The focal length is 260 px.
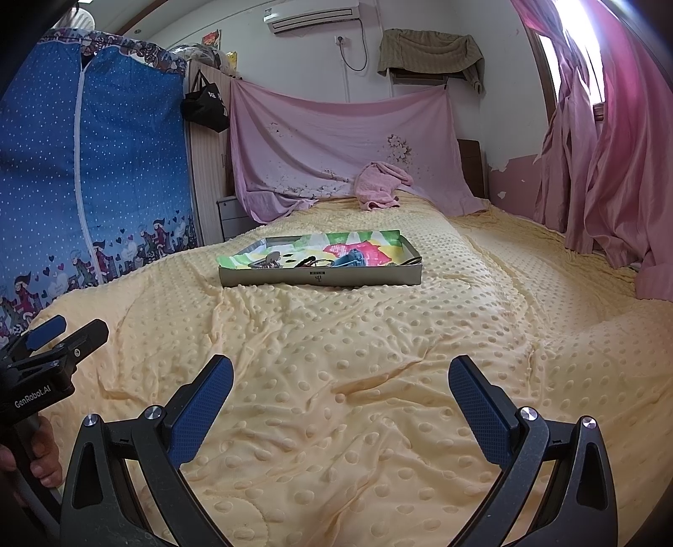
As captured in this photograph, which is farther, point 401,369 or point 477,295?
point 477,295

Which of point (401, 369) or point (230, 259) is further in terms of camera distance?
point (230, 259)

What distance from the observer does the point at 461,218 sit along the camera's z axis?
130.2cm

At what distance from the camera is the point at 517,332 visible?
0.898 ft

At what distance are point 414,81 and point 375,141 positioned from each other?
652mm

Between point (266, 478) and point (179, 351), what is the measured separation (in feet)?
0.648

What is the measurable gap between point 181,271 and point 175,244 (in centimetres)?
81.0

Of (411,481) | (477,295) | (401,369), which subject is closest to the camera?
(411,481)

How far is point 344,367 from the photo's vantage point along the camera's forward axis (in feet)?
0.737

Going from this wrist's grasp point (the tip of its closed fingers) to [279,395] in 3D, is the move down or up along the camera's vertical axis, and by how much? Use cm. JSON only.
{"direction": "down", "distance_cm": 5.3}

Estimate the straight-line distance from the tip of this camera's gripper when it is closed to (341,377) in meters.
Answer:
0.097

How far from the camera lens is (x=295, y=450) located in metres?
0.152

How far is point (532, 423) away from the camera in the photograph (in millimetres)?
53

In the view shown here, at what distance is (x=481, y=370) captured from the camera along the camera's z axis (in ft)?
0.677

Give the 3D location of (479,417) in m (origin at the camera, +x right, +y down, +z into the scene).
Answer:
(0.050, 0.047, 0.073)

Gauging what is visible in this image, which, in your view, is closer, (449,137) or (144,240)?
(144,240)

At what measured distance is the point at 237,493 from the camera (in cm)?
11.2

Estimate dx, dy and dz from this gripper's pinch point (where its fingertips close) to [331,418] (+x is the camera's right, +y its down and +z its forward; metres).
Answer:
(-0.007, 0.069, 0.054)

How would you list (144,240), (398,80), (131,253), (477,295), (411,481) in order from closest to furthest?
(411,481), (477,295), (131,253), (144,240), (398,80)

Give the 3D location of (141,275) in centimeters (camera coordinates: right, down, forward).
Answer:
(-42.6, -1.9, 44.3)

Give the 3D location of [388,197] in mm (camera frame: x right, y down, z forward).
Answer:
(260, -447, 1264)

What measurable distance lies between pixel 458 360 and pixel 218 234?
1.798 metres

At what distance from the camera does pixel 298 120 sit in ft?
5.372

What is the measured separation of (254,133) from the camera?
160.7cm

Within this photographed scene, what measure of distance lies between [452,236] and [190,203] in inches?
52.60

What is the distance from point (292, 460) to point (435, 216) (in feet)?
3.566

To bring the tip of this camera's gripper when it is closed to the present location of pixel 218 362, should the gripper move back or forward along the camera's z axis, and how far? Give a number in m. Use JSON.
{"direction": "back", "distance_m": 0.033}
